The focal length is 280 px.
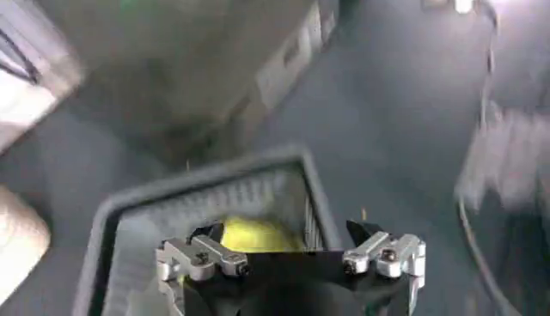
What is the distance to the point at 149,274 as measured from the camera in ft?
1.309

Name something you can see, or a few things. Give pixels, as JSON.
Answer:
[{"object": "yellow-green cloth", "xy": [254, 233]}]

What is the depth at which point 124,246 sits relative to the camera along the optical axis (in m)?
0.372

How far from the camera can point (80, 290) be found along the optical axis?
311mm

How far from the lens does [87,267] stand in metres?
0.326

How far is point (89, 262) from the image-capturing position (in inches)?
12.96

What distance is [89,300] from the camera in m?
0.307

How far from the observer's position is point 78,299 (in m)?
0.305
